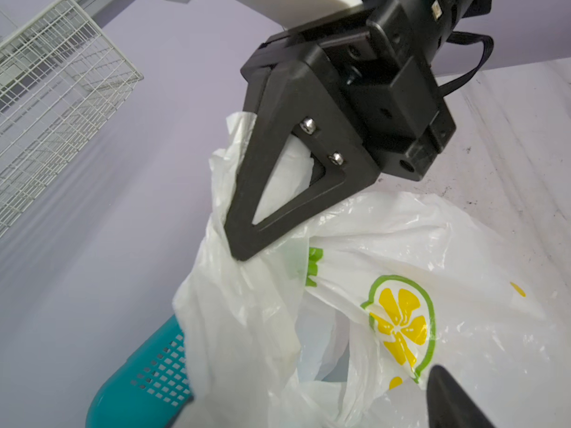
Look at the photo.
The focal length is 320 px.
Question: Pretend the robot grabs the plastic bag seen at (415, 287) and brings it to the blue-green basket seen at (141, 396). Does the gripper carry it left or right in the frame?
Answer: Left

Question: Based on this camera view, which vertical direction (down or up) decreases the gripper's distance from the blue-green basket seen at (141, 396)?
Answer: Down

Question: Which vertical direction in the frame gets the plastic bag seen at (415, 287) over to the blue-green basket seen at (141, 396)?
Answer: Down

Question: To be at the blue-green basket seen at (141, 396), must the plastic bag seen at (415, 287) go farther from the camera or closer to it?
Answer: Farther

